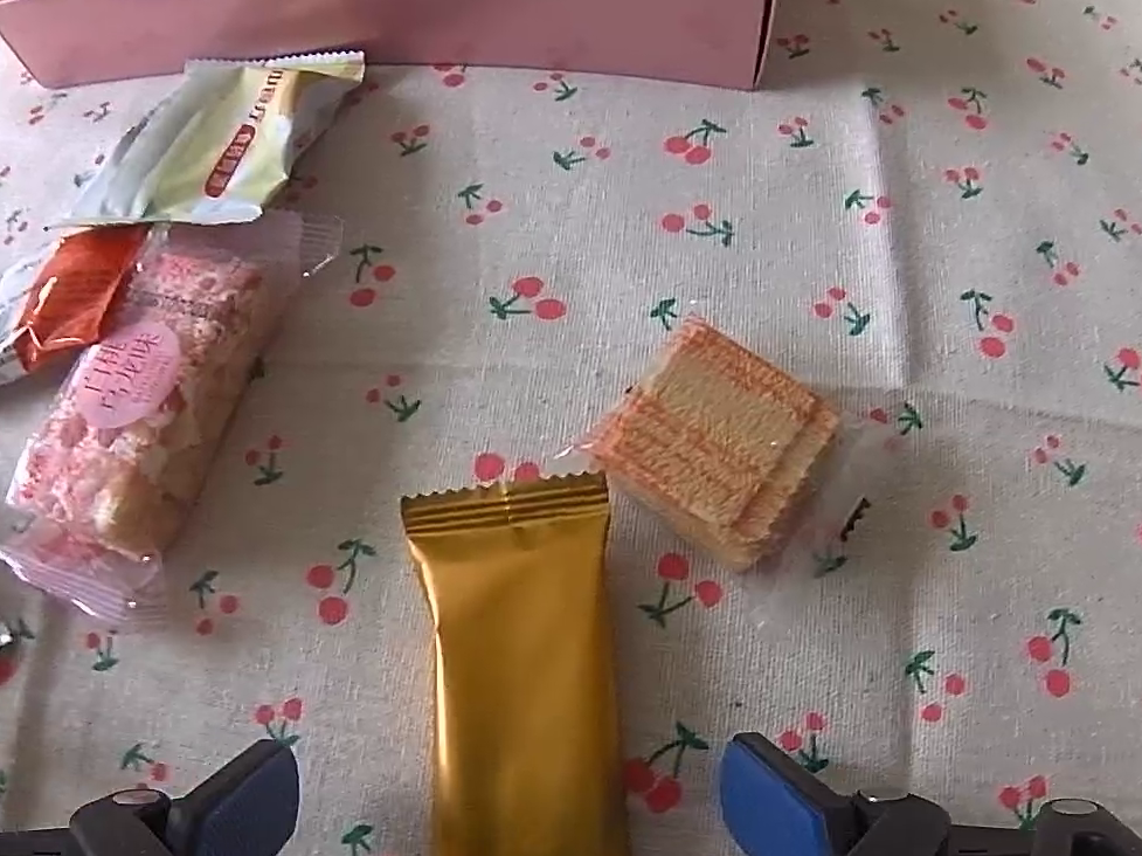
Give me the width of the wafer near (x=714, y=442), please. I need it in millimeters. 38 mm wide.
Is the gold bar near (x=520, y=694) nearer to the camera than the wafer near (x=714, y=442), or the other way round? The gold bar, it seems.
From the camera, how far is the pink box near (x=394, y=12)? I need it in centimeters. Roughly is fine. The pink box near (x=394, y=12) sits about 21 cm away.
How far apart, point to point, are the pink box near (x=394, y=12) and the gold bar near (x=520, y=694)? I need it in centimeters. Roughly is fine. Close to 19 cm.
